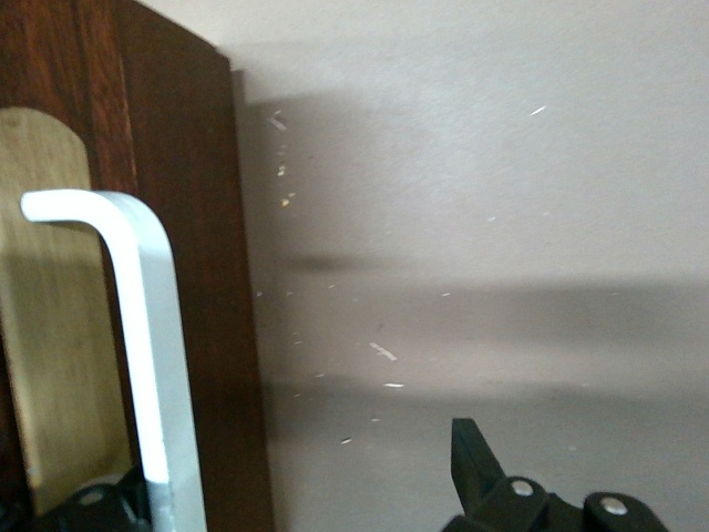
Operator: Give me the range from the camera to the handle located at (144, 333). Answer in millimeters.
Robot: about 115 millimeters
Operator: I'd like to know which is nearer the camera: point (588, 515) or point (558, 89).
Robot: point (588, 515)
Operator: I need to know if point (105, 99) is closer than 300 millimeters to the camera. (Y/N)
Robot: Y
Operator: Find the depth of point (510, 174). Answer in millimeters.
Robot: about 216 millimeters
Operator: Estimate the distance from the camera to point (606, 73). Answer in millimeters.
Robot: about 197 millimeters
Operator: Depth estimate for point (195, 427), please. Answer in millimeters.
Robot: about 205 millimeters
Operator: What's the depth to point (63, 59)? Answer in millimeters.
Robot: about 156 millimeters
